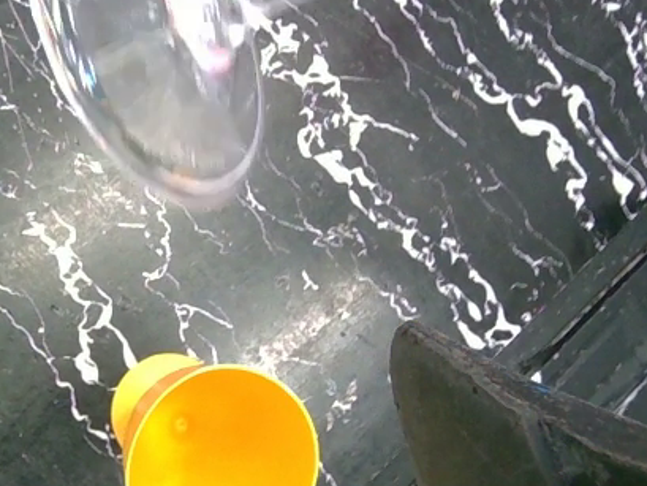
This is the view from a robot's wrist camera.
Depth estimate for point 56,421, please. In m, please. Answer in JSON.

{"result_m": 0.409}

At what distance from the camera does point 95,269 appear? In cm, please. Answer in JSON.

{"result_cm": 42.8}

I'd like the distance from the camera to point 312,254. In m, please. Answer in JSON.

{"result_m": 0.483}

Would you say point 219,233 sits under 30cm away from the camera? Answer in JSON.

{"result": false}

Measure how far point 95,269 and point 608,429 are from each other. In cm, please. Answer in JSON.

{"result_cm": 38.1}

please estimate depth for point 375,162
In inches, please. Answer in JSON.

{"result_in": 20.0}

